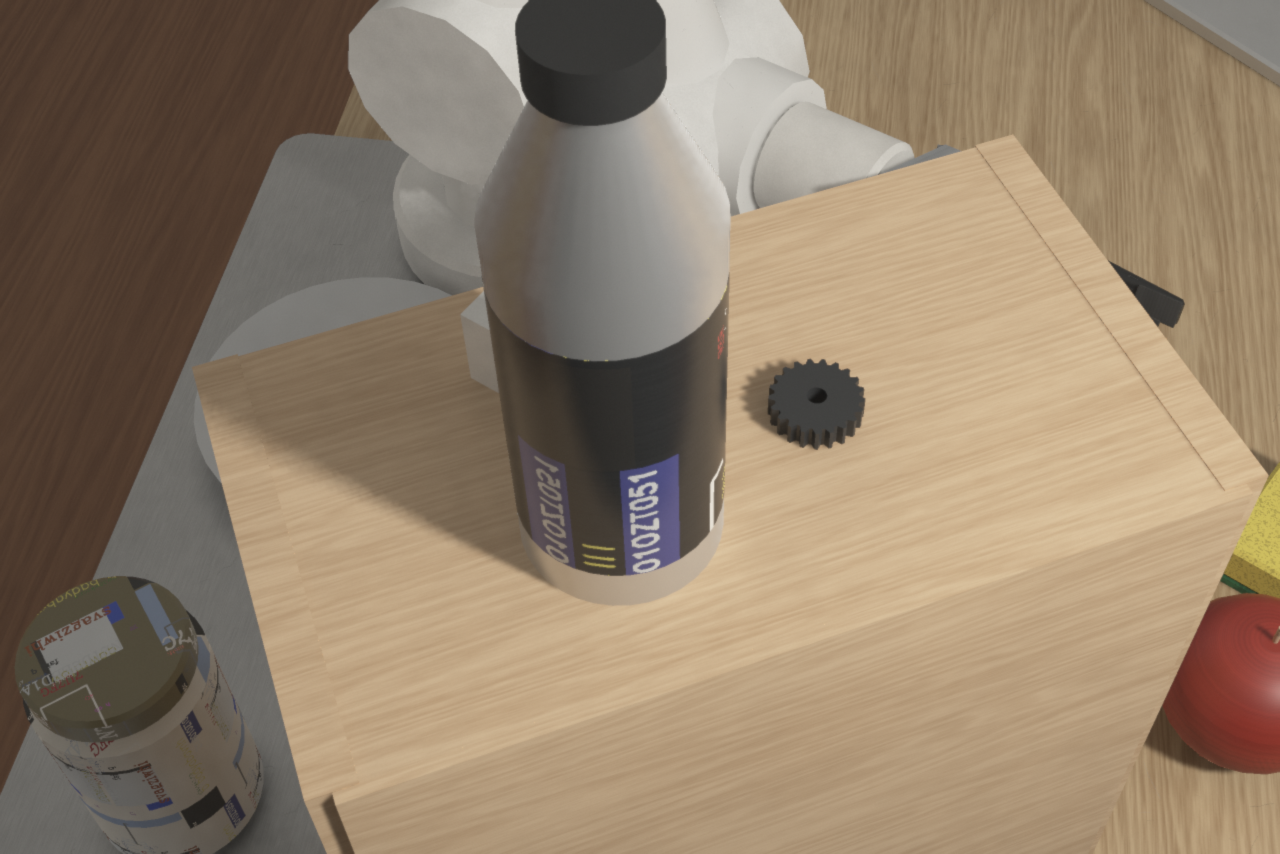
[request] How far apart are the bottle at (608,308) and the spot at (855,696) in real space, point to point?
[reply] 17.2 cm
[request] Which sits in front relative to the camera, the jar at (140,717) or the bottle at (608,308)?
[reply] The bottle
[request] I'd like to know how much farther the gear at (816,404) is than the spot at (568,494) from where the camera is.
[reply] 6.8 cm
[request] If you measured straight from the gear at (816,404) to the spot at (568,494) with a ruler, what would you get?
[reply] 9.9 cm
